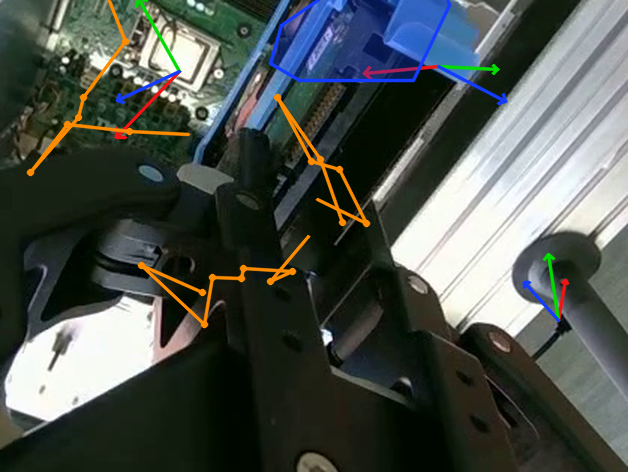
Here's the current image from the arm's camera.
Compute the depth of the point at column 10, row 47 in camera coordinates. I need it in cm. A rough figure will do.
35

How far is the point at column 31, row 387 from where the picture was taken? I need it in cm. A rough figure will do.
65

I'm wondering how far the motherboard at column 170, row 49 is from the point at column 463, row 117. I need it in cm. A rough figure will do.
23

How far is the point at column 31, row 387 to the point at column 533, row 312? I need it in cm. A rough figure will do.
55

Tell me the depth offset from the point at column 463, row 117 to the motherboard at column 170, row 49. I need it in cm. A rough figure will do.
11

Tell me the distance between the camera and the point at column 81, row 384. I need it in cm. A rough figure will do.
65

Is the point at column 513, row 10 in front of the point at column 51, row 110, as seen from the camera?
Yes

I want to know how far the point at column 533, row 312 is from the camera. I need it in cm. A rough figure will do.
63

